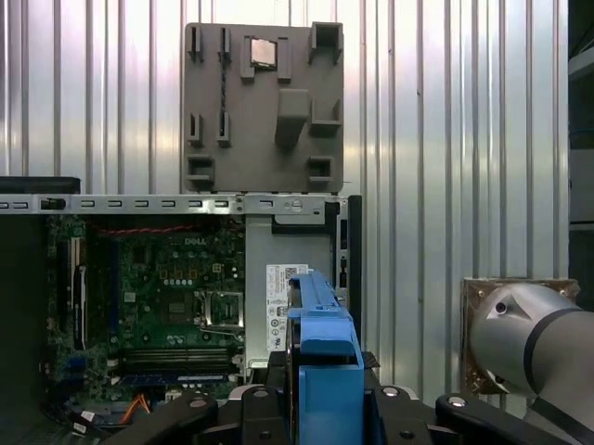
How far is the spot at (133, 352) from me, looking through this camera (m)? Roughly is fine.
0.45 m
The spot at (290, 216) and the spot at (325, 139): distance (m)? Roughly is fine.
0.20 m
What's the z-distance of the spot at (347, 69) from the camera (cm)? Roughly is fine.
50 cm
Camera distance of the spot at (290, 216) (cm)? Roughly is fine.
32 cm
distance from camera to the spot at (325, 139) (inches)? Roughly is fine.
19 in
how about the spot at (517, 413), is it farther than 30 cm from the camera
yes
